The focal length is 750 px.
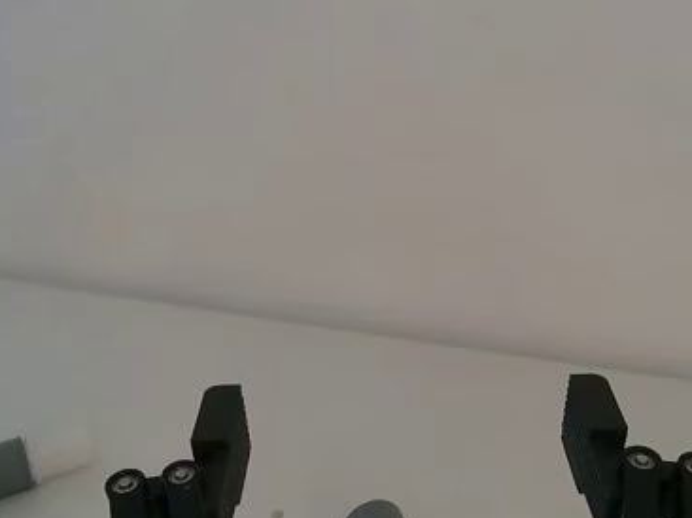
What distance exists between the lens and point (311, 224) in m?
0.46

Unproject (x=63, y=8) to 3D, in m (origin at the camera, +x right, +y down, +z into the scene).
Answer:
(-0.160, -0.142, 0.439)

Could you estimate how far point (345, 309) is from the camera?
480mm

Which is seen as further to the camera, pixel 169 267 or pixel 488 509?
pixel 169 267

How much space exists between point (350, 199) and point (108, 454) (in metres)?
0.19

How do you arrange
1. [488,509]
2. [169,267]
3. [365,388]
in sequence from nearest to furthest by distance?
[488,509], [365,388], [169,267]

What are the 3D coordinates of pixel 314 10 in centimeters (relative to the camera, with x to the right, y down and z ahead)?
(-1.6, -12.8, 39.5)

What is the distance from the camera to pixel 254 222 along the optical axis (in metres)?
0.47

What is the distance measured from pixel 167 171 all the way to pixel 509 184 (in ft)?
0.69

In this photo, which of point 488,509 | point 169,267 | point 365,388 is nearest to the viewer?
point 488,509

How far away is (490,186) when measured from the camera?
41.1 cm

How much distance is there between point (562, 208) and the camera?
0.40 metres

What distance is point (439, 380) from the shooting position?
423mm

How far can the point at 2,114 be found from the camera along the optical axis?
0.49m

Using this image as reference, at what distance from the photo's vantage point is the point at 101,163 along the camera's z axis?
1.586 feet

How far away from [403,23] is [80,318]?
0.904ft

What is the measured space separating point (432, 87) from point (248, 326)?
0.19m

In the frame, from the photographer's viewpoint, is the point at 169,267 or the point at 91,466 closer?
the point at 91,466

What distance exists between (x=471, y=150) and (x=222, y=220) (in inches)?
6.56

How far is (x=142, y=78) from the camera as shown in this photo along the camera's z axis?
44.5 centimetres

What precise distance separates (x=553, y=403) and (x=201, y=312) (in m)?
0.23

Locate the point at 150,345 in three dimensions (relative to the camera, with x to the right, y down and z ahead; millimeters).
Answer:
(-120, 53, 458)

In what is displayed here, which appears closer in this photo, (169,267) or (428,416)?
(428,416)
